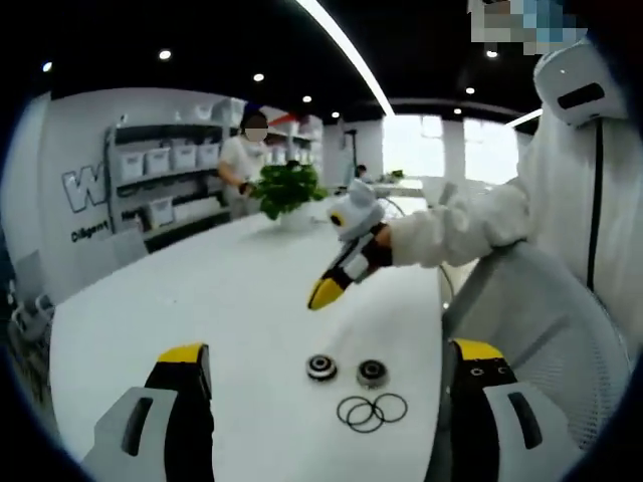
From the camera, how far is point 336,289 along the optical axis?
0.28 m

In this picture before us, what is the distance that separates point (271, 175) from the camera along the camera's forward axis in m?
0.89

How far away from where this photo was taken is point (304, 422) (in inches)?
7.48

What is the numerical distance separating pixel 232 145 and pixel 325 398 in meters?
1.76

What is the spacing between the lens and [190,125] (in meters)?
1.69

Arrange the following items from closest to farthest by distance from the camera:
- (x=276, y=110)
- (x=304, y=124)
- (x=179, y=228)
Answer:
(x=179, y=228) < (x=276, y=110) < (x=304, y=124)

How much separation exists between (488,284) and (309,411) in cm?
32.4

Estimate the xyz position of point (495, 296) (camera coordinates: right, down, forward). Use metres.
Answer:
(0.255, 0.075, 0.241)

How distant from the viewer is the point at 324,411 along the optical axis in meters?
0.20

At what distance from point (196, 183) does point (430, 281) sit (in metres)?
2.94

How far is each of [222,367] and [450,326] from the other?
406 millimetres

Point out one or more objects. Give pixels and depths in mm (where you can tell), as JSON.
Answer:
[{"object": "green plant", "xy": [286, 188], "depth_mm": 858}, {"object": "rings", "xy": [372, 410]}]

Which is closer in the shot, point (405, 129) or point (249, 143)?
point (249, 143)

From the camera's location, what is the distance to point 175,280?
0.54 m

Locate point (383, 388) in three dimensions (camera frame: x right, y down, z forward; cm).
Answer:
(7.5, 18.6, 23.1)

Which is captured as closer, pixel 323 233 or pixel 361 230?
pixel 361 230

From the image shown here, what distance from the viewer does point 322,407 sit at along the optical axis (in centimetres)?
21.1

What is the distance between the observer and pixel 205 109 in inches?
71.75
